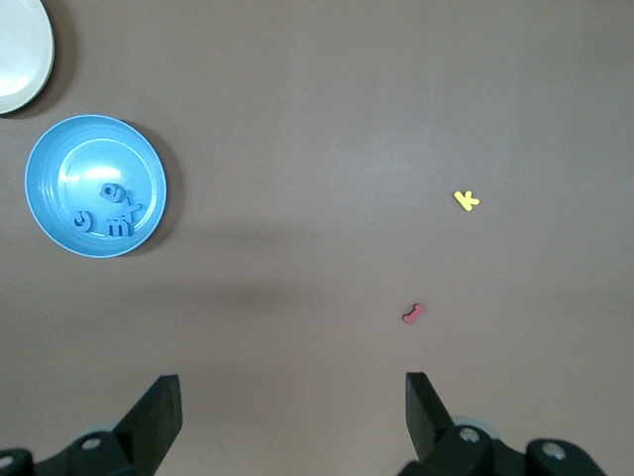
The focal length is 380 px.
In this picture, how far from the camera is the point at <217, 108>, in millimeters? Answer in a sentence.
In this image, the depth of the point at <217, 108> is roughly 544 millimetres.
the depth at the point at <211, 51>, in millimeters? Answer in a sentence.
The estimated depth of the point at <211, 51> from the camera is 535 millimetres.
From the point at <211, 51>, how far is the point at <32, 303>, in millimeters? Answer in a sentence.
The point at <32, 303> lies at a distance from the point at <211, 51> of about 463 millimetres.
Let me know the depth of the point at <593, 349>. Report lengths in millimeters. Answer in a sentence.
Judging by eye, the point at <593, 349> is 580 millimetres from the camera.
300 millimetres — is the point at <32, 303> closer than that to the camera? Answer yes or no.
no
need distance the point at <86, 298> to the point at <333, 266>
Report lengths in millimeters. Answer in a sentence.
The vector from the point at <86, 298> to the point at <333, 266> has a length of 377 millimetres.
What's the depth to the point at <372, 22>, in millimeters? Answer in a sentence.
The distance between the lens and the point at <372, 22> is 529 millimetres.
